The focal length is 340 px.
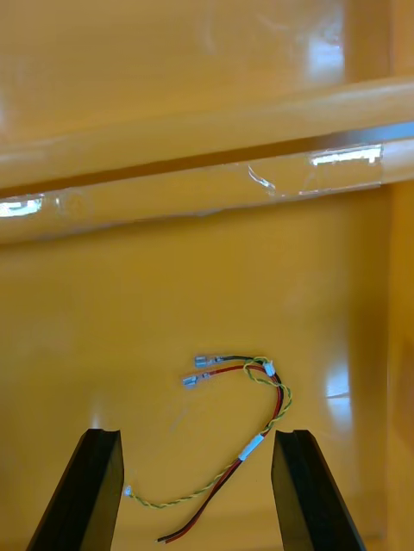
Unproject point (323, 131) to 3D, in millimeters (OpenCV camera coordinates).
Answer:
(43, -50, 118)

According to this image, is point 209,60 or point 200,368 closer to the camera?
point 209,60

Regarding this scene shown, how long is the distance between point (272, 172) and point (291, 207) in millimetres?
73

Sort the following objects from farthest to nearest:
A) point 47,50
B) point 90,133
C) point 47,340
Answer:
point 47,340
point 47,50
point 90,133

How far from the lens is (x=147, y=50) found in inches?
6.52

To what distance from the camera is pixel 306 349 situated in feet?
0.71

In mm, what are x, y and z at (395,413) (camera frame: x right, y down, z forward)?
(127, 90, 218)

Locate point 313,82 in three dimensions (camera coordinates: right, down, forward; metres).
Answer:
(0.058, -0.098, 0.171)

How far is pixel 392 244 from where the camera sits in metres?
0.20

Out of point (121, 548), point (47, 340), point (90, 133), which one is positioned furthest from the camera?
point (121, 548)

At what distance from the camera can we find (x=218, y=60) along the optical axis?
0.17m

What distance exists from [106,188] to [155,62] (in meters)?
0.09

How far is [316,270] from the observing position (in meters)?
0.20

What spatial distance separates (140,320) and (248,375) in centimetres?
7.8

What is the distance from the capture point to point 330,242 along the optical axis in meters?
0.20

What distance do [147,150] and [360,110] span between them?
75 millimetres

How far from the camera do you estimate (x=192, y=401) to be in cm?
22.4

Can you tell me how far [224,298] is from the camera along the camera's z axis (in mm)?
204

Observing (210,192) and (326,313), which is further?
(326,313)

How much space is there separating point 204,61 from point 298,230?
0.10 meters

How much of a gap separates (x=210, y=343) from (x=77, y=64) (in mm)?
168

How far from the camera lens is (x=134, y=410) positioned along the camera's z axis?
8.84 inches
